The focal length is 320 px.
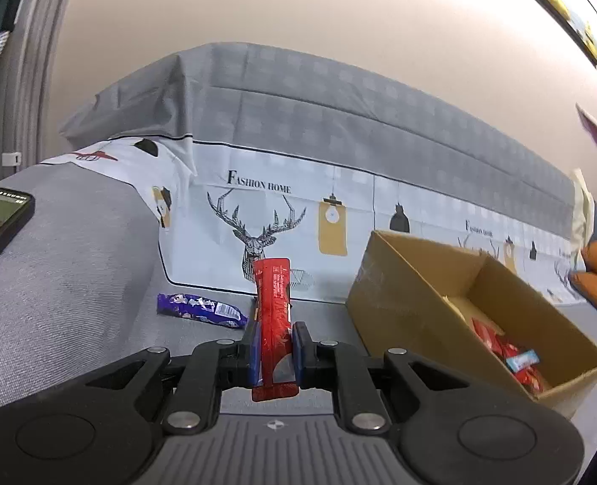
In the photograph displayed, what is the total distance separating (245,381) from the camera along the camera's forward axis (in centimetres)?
9.3

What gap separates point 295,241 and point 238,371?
19.63 inches

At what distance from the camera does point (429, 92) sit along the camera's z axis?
0.833m

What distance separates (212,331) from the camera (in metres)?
0.360

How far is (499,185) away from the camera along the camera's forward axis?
798 millimetres

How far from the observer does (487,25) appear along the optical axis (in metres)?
0.769

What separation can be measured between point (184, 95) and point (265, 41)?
32.7 cm

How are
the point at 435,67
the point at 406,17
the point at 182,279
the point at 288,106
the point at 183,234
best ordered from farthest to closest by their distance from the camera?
1. the point at 435,67
2. the point at 406,17
3. the point at 288,106
4. the point at 183,234
5. the point at 182,279

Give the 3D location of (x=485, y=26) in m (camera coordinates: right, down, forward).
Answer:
(0.682, -0.775, 0.771)

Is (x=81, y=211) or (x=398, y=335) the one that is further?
(x=398, y=335)

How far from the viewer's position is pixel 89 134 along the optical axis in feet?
1.713

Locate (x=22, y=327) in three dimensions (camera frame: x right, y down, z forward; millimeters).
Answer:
(-138, 42, 107)

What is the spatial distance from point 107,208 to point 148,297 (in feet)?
0.429

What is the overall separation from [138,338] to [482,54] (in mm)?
1238

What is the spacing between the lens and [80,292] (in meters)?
0.167

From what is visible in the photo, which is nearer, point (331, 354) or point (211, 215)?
point (331, 354)

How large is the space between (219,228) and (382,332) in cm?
33.3

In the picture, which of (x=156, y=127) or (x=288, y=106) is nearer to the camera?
(x=156, y=127)

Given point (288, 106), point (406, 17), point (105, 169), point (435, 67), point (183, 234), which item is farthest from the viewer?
point (435, 67)

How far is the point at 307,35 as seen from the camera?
28.18 inches

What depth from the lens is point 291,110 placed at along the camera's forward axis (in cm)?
61.9

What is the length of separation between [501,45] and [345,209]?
0.953 m

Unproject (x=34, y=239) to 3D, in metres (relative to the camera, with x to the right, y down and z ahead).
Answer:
(-0.173, -0.003, 0.151)
